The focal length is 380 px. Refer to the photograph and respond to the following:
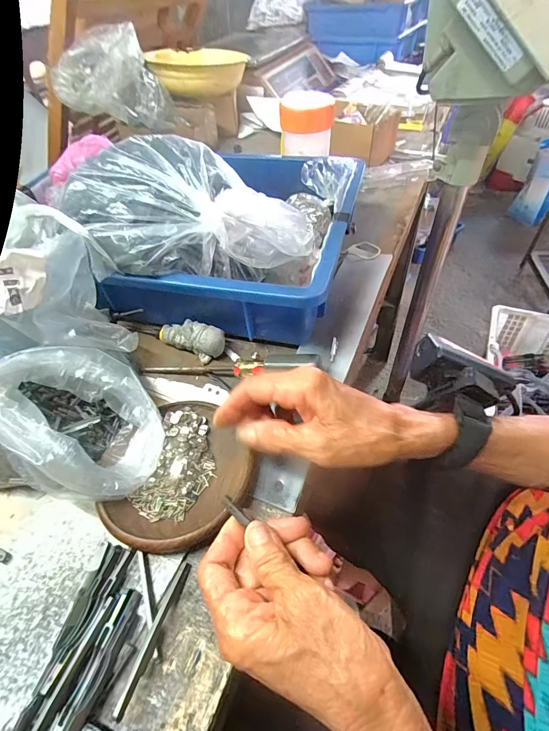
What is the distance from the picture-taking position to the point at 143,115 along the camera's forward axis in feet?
1.995

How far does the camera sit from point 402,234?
0.499m

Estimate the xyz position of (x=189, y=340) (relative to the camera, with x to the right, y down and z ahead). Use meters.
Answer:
(-0.081, -0.024, 0.364)

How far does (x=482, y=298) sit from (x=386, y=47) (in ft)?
2.735

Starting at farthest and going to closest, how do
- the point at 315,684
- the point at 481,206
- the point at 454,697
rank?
the point at 481,206 → the point at 454,697 → the point at 315,684

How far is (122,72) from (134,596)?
2.377ft

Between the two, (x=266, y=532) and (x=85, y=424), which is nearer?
(x=266, y=532)

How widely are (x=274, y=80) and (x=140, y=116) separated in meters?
0.377

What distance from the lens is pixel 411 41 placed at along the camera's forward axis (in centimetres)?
118.6

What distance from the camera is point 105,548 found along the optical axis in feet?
0.844

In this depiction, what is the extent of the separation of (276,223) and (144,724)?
1.148 feet

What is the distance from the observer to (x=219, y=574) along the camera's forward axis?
0.205 meters

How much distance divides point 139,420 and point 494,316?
89.7cm

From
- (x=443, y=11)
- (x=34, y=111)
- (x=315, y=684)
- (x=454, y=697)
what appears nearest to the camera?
(x=315, y=684)

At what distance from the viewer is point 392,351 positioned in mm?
1207

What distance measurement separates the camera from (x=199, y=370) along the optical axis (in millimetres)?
355

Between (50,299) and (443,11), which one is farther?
(443,11)

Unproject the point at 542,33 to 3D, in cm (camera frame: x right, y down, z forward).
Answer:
(24.5, -30.4, 34.7)

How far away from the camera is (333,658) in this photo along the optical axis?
0.543 feet

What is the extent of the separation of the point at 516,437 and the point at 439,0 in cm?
41.5

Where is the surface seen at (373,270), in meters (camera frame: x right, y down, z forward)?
(0.116, -0.111, 0.442)

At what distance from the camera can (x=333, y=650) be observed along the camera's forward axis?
0.549ft

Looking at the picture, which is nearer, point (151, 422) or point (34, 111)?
point (151, 422)
